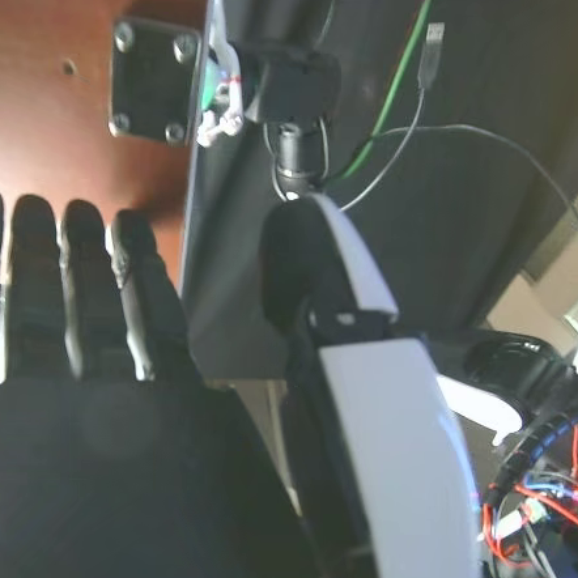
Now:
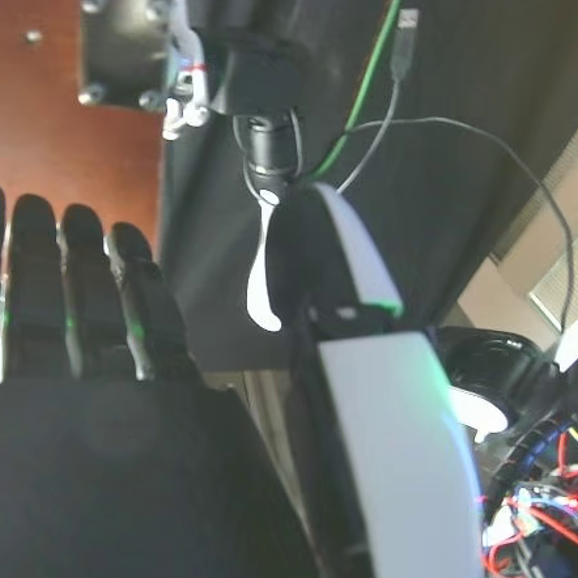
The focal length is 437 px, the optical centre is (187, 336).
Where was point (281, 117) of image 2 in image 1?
[310, 123]
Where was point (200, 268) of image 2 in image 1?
[228, 276]
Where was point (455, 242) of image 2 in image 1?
[484, 259]
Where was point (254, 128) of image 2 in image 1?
[283, 134]
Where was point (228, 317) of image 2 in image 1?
[252, 325]
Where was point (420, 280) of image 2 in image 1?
[448, 296]
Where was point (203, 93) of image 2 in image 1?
[238, 104]
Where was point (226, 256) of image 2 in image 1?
[253, 266]
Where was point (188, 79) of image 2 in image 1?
[225, 90]
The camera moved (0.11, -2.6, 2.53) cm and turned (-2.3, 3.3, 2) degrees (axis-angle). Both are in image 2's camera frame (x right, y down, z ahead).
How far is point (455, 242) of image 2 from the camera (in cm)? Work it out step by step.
Match in image 1: (484, 259)
Lens distortion: small
With the camera's turn undone = (484, 259) rotated by (2.3, -3.3, -2) degrees = (448, 234)
Shift in y = 234 - 242 = -8 px, too small to triangulate
Depth by eye ≈ 108.3 cm
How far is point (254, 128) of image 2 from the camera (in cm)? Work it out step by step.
Match in image 1: (283, 134)
Lens distortion: small
With the camera's turn undone = (283, 134) rotated by (2.3, -3.3, -2) degrees = (251, 112)
Shift in y = 112 - 128 = -16 px
Pixels from centre = 112 - 336 = -224 px
Depth = (focal length · move down - pixels from centre · move ahead) / shift = (437 · (-2.6) - (-224) · 2.53) / (-16) = (-1136.2 - (-566.72)) / (-16) = -569.48 / (-16) = 35.6 cm
